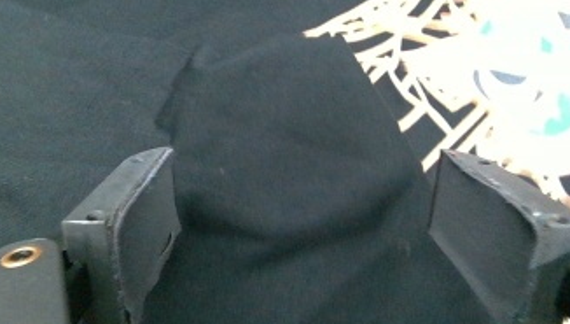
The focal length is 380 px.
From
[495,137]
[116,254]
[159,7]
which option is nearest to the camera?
[116,254]

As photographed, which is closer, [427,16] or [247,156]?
[247,156]

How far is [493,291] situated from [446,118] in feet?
0.269

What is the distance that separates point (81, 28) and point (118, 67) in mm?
29

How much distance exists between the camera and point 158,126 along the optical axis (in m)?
0.141

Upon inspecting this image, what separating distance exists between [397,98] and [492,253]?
0.082 metres

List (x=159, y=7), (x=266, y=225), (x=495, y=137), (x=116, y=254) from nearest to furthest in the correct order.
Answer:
(x=116, y=254), (x=266, y=225), (x=495, y=137), (x=159, y=7)

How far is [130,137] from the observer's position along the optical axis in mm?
139

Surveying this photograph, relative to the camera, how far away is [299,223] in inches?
4.82

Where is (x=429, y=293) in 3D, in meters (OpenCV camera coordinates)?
(0.044, 0.040, 0.117)

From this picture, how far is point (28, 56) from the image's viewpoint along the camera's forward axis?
154 millimetres

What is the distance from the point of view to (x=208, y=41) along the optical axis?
6.28 inches

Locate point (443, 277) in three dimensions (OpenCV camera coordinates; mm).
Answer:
(48, 35, 116)

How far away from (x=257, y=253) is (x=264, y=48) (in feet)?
0.278

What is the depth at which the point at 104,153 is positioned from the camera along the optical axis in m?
0.136

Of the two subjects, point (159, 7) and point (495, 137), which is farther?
point (159, 7)

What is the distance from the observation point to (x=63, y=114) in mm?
143

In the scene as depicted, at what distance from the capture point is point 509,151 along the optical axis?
0.464ft

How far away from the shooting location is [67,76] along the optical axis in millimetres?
151

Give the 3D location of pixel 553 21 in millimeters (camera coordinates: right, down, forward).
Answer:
(118, -61, 168)

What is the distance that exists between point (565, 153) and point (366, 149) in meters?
0.074

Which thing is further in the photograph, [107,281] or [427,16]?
[427,16]

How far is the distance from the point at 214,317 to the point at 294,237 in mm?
34
